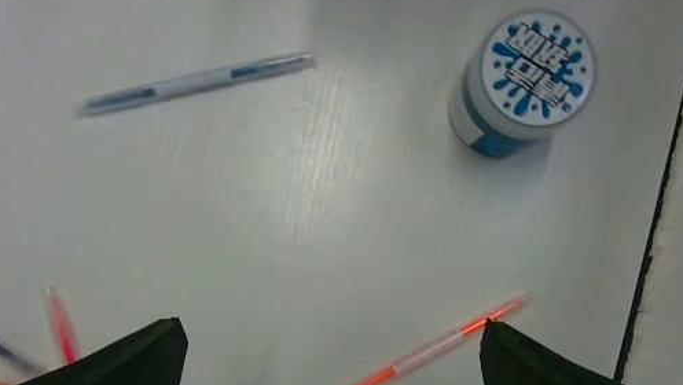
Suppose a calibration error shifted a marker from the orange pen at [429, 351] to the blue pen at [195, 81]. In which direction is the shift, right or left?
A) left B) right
A
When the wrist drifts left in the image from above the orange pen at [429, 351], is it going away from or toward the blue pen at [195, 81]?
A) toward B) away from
A
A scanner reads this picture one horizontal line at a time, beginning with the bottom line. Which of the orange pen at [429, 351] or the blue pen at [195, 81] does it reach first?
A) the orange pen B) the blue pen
A
